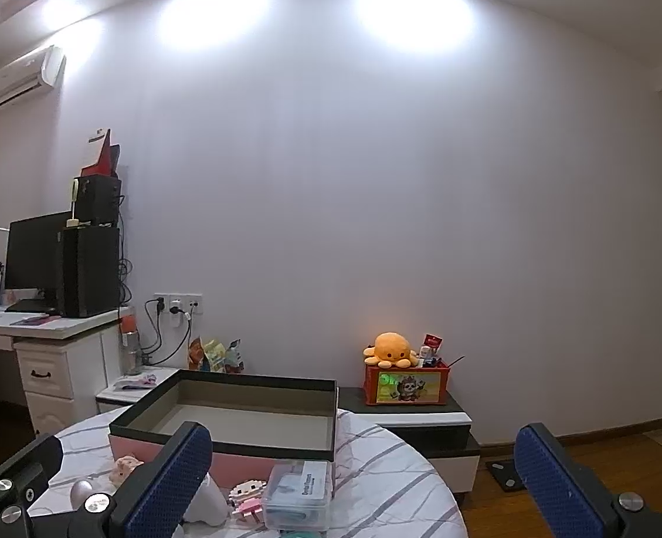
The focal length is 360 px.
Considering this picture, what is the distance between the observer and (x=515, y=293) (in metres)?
1.552

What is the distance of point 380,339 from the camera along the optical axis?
1386 mm

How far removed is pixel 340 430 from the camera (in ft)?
1.640

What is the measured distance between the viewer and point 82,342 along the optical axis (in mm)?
1109

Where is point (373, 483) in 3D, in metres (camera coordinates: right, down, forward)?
(0.046, 0.244, 0.361)

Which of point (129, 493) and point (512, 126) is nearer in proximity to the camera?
point (129, 493)

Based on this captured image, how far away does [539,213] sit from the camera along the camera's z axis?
1.544m

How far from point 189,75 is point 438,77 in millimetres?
1195

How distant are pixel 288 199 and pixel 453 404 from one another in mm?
1102

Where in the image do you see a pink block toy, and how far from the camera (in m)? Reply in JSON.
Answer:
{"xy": [250, 506], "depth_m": 0.289}

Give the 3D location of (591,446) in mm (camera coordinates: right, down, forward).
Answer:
(1531, 988, 1522)

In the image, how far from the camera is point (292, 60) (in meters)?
1.514

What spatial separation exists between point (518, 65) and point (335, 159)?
114.8cm

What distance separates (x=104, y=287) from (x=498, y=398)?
1.902 metres

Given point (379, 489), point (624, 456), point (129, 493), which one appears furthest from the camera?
point (624, 456)

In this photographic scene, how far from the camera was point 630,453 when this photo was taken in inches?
52.82

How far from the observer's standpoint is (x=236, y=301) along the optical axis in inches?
60.48

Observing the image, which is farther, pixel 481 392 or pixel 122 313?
pixel 481 392

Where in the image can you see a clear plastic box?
(301, 494)
